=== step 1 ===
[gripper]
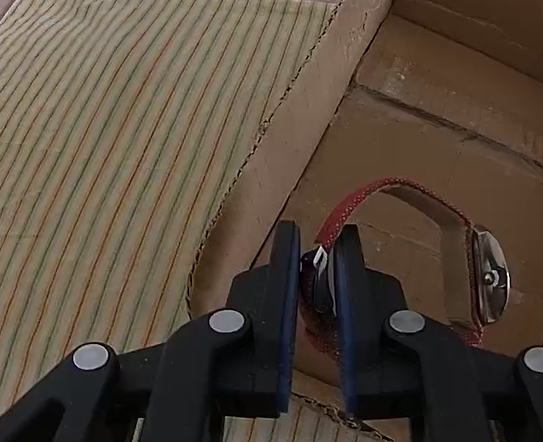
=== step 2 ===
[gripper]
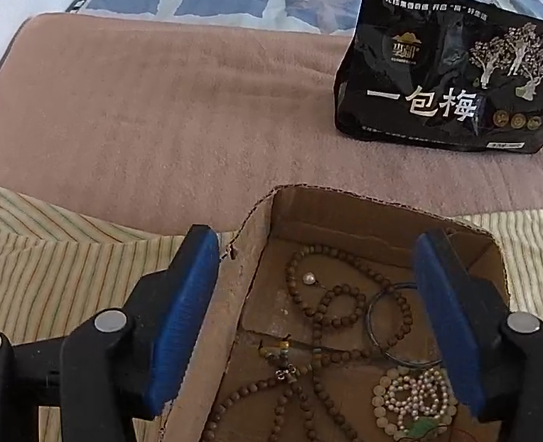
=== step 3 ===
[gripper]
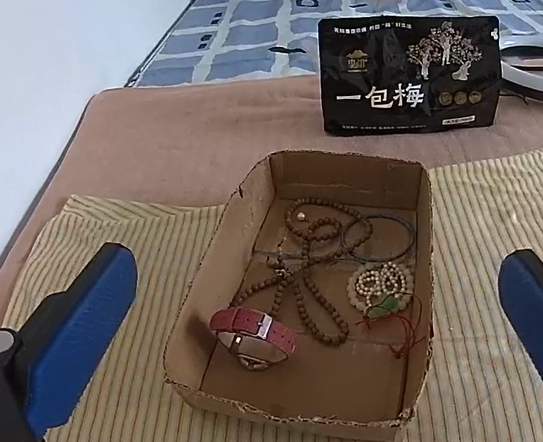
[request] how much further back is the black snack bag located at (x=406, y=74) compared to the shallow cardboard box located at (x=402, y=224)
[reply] Depth difference is 76 millimetres.
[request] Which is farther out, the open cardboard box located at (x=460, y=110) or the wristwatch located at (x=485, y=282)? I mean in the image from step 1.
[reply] The more distant is the open cardboard box.
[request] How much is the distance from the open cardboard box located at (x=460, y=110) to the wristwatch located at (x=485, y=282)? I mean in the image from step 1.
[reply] The distance is about 162 millimetres.
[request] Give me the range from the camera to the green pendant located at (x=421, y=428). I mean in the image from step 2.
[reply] Looks like 253 millimetres.
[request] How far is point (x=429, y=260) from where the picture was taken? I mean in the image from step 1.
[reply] The camera is 210 millimetres from point (x=429, y=260).
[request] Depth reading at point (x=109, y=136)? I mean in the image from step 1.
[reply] It's about 230 millimetres away.
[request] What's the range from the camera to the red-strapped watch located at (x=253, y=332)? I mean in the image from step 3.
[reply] It's roughly 298 millimetres from the lens.
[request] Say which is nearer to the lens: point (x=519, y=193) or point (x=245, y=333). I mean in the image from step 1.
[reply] Point (x=245, y=333) is nearer the lens.
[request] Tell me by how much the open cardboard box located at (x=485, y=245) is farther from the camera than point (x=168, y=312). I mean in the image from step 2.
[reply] The open cardboard box located at (x=485, y=245) sits 193 millimetres further back.
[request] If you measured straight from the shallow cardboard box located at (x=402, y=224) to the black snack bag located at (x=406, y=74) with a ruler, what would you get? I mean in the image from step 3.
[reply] 203 millimetres
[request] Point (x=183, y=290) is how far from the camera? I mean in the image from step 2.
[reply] Depth: 92 millimetres.
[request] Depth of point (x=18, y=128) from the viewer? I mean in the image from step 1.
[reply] About 228 millimetres from the camera.
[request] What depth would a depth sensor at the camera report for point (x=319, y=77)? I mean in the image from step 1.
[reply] It's about 199 millimetres away.
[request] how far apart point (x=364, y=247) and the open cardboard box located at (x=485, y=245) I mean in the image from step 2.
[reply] 88 millimetres or so.
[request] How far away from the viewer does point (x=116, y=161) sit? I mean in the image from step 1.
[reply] Approximately 225 millimetres.
